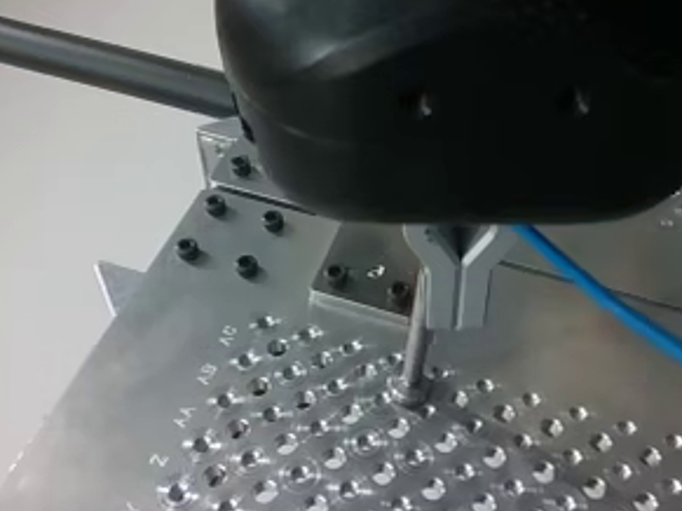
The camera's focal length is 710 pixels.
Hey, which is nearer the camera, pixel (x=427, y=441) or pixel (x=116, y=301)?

Pixel (x=427, y=441).

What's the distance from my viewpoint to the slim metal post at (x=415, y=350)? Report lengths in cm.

27.1 cm.

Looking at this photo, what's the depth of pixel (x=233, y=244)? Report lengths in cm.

34.9 cm.

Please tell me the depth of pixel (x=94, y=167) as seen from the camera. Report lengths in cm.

113.9 cm.

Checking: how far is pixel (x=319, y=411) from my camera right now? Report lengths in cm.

29.3 cm.

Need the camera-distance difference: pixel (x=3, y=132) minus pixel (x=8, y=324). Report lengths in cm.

22.5 cm.

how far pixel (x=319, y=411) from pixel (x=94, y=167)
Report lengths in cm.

94.5 cm.

